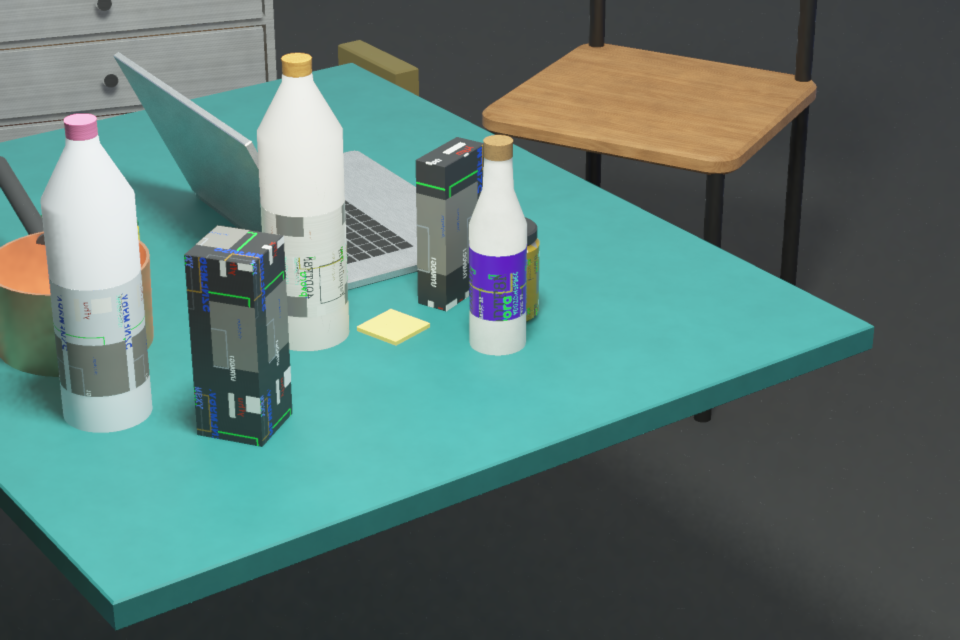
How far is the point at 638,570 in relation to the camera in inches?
112.43

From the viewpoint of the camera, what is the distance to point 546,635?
2.715m

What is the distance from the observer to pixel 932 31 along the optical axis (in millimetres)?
5024

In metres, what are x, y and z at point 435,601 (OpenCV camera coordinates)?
(-0.062, 0.391, 2.787)

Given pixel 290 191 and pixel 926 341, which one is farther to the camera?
pixel 926 341

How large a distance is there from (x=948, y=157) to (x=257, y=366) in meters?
2.681

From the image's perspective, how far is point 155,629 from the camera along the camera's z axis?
2.728 m

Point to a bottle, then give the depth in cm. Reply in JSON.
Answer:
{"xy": [95, 286], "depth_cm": 190.1}

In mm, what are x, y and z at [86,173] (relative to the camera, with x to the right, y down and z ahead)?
(-367, -137, 1869)

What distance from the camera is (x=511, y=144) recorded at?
2036 millimetres

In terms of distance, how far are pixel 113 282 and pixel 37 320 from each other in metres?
0.177

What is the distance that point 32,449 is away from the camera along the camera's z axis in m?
1.942

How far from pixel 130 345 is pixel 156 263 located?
1.286ft

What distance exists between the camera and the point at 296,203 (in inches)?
80.75

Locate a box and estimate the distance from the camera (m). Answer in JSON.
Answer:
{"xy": [446, 220], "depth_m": 2.163}

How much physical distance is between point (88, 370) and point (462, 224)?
0.466 m

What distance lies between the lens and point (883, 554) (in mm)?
2892

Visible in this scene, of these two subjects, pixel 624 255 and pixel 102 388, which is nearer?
pixel 102 388

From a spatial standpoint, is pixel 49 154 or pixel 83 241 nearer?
pixel 83 241
